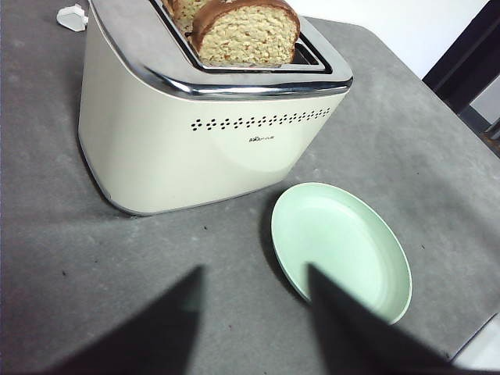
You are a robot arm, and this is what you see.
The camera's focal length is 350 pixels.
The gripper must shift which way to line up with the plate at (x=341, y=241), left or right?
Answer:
right
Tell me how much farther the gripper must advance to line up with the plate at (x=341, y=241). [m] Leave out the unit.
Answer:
0.323
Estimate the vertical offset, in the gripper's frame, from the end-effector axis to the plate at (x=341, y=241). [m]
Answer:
down 0.167
